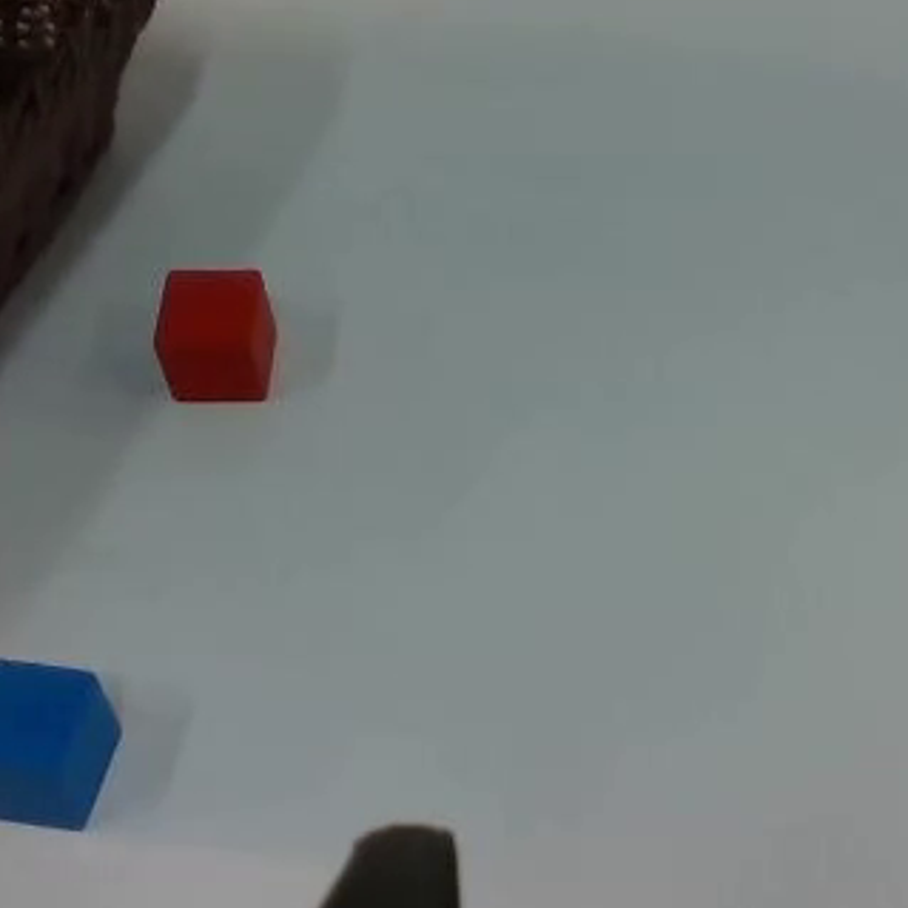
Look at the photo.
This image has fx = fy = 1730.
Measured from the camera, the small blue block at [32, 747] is 42 centimeters away.
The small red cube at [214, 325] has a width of 4 centimeters.
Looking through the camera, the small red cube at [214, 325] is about 52 centimeters away.
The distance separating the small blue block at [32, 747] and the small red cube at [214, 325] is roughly 15 centimeters.
